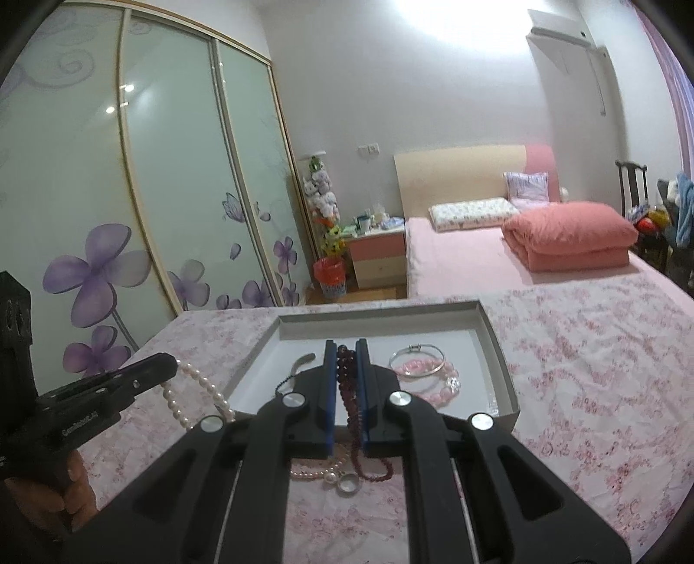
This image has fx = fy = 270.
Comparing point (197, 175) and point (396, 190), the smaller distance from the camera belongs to point (197, 175).
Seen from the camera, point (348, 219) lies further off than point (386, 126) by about 0.4 meters.
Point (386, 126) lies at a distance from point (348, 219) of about 0.9 meters.
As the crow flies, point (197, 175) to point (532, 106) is 2.6 meters.
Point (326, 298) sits 2.2 meters from the camera.
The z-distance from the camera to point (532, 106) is 1.5 meters.
